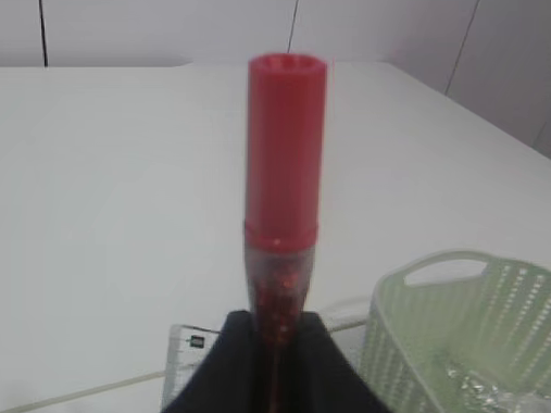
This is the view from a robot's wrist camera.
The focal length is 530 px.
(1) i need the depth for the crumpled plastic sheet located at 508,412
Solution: 331 millimeters.
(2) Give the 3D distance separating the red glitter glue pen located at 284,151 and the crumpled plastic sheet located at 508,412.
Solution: 310 millimeters.
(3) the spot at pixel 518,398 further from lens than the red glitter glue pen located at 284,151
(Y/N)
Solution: Y.
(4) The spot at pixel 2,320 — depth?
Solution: 373 millimeters.
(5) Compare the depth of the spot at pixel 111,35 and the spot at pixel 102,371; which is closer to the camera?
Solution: The spot at pixel 102,371.
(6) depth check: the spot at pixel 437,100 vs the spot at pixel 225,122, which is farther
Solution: The spot at pixel 437,100.
